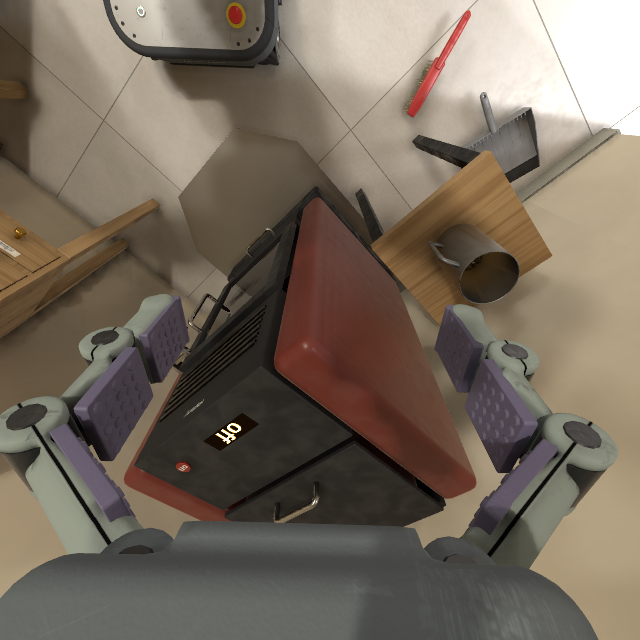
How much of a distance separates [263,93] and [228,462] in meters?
1.127

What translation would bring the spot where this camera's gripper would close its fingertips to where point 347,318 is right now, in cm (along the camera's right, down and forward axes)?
(5.3, -0.3, 46.2)

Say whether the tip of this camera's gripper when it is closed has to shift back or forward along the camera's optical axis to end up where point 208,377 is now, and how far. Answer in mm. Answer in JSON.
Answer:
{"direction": "forward", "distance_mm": 464}

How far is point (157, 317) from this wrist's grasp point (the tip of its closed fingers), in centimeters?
5.9

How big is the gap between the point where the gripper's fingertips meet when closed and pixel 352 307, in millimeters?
530

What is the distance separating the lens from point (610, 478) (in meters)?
0.555

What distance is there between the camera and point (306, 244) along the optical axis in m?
0.776

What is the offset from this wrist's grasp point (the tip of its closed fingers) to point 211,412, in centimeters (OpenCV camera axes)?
(-16.3, 14.1, 36.8)

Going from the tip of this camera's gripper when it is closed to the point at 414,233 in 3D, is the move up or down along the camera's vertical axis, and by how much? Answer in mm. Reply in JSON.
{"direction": "up", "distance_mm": 196}

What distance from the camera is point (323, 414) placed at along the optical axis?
1.669 ft

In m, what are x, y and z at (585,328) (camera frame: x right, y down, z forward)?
(0.598, 0.019, 0.748)

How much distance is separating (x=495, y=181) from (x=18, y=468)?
817 mm

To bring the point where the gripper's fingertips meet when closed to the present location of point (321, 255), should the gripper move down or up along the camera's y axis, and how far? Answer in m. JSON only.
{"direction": "up", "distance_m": 0.140}

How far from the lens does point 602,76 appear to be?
1066mm

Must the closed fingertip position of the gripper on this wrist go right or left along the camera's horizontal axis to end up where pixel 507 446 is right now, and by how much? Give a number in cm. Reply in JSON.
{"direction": "right", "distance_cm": 5.4}

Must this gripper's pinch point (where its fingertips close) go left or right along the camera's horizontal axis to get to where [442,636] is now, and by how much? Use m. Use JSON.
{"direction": "right", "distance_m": 0.017}

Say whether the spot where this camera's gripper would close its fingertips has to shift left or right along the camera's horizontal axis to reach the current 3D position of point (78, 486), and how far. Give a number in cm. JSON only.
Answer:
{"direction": "left", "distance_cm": 4.5}

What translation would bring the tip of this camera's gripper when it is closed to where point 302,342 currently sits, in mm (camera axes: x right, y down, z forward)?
(-21, 30, 306)

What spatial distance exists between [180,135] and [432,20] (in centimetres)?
88.3

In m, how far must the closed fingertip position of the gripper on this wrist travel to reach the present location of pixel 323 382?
0.344
